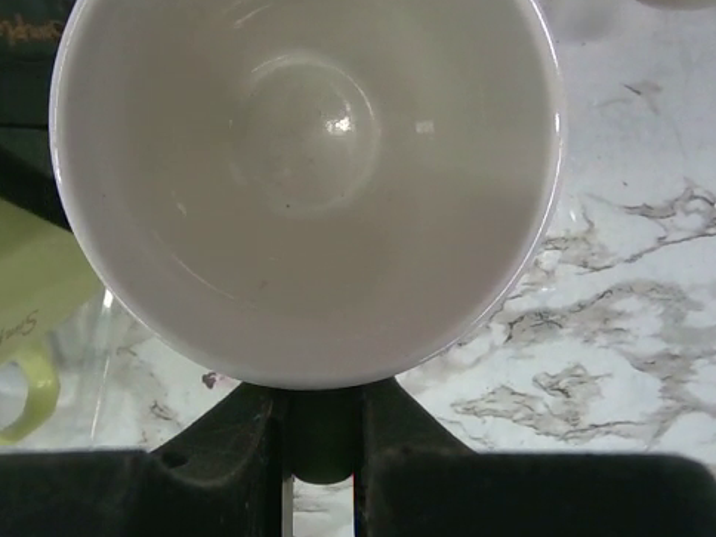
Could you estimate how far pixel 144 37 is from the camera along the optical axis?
100mm

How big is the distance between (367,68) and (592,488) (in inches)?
4.81

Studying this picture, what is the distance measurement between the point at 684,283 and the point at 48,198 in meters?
0.26

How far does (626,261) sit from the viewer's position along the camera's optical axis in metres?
0.26

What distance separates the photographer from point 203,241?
128 mm

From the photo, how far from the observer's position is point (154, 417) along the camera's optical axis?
29.6 cm

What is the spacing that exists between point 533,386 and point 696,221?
104 millimetres

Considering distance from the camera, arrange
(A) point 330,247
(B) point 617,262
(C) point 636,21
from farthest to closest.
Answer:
(B) point 617,262 → (C) point 636,21 → (A) point 330,247

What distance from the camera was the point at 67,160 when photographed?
9.3cm

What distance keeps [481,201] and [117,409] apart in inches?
9.74

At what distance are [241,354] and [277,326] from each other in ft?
0.04

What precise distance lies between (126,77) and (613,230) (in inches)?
8.45

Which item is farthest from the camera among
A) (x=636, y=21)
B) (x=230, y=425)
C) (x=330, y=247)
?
(x=636, y=21)

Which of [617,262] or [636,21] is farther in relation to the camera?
[617,262]

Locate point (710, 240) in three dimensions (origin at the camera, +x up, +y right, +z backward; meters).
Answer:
(0.012, 0.154, -0.251)

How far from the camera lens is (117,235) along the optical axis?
4.17 inches

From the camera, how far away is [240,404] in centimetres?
9.8

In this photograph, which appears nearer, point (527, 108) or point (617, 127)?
point (527, 108)

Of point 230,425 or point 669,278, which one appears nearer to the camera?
point 230,425

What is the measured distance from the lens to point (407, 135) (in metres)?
0.14

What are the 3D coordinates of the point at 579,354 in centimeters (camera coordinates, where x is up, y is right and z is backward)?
(-4.0, 10.4, -27.3)

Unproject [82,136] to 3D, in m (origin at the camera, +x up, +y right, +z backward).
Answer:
(0.022, -0.046, -0.095)

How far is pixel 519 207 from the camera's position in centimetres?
10.8
